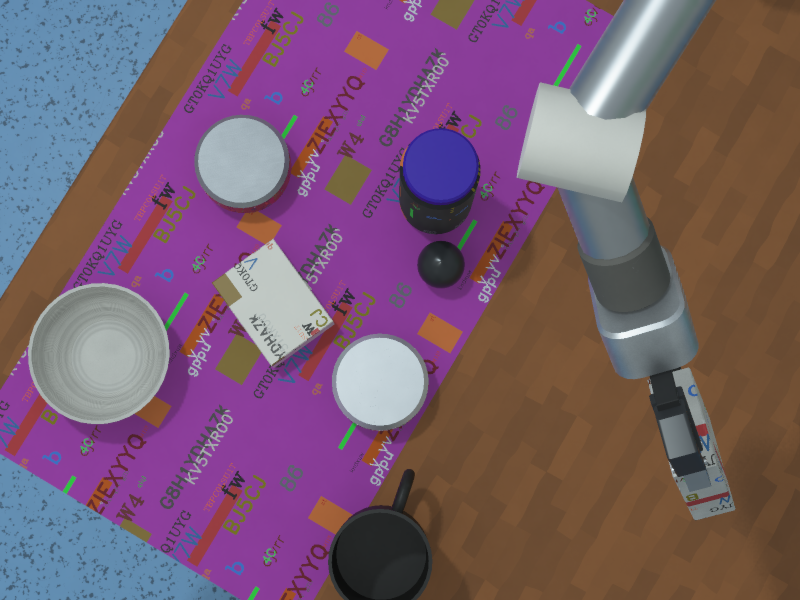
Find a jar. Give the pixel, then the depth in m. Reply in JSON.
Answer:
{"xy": [438, 180], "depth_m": 1.140}

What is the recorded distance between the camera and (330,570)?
3.796 ft

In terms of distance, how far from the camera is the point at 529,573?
125.5 centimetres

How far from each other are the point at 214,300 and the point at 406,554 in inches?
11.25

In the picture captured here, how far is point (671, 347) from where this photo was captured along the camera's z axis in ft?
2.730

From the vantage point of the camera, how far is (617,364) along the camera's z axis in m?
0.847

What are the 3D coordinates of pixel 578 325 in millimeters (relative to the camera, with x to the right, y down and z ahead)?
(162, 23, 1280)

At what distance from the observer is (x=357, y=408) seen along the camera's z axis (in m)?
1.236

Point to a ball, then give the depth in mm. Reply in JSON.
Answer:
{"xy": [441, 264], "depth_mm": 1242}

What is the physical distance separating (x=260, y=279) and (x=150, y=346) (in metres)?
0.117

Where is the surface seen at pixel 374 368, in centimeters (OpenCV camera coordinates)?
(-2.2, 6.0, 124.0)

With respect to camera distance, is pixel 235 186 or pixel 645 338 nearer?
pixel 645 338

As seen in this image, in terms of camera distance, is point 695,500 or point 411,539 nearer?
point 695,500

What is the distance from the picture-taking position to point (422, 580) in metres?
1.192

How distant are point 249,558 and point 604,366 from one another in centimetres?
36.1

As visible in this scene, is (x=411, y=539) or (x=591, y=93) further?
(x=411, y=539)

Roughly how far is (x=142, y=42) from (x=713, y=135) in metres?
1.085

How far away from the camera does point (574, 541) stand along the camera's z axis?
1.258 metres

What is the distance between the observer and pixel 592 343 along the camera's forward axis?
1278 mm
